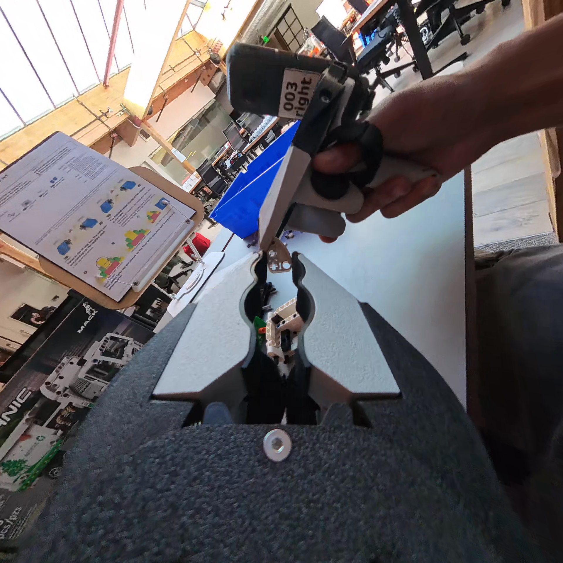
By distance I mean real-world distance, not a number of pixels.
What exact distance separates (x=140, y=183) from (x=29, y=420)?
530 mm

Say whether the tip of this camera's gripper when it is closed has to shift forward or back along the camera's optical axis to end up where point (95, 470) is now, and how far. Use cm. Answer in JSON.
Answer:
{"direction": "back", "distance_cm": 10.3}

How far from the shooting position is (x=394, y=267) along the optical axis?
241mm

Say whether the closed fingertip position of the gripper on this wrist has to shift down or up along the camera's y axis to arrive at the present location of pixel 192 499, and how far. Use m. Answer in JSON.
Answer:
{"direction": "down", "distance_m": 0.054}

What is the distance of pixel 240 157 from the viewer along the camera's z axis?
296.7 cm

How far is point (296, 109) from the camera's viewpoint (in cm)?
21.7

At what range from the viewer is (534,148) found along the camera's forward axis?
1.084 metres

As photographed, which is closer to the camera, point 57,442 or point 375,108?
point 375,108

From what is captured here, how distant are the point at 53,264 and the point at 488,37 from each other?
324.2 cm

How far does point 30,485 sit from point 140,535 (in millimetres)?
548

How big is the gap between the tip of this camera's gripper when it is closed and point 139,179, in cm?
63.9

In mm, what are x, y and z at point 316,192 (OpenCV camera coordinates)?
(23, -58, 154)

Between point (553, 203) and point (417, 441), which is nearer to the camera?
point (417, 441)

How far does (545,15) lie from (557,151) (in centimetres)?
29.1

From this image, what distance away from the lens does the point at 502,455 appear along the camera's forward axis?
0.193m

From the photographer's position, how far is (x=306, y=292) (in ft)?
0.337

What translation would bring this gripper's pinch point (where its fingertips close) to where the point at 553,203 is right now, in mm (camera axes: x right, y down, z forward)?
(804, -217, 546)

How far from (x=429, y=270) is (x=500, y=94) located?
12.5 centimetres

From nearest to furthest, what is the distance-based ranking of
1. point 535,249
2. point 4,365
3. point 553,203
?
1. point 535,249
2. point 553,203
3. point 4,365

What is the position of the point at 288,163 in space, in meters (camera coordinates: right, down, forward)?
(0.004, -0.071, 0.142)

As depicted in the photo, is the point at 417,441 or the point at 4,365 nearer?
the point at 417,441

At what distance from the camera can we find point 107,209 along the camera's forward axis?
0.577 metres

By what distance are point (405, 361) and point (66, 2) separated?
825.6cm

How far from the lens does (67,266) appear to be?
52.9 centimetres

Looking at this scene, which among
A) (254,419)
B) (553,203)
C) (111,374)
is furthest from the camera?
(553,203)

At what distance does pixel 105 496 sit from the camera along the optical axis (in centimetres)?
4.3

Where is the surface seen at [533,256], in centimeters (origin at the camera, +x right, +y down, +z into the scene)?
(30.4, -3.0, 28.4)
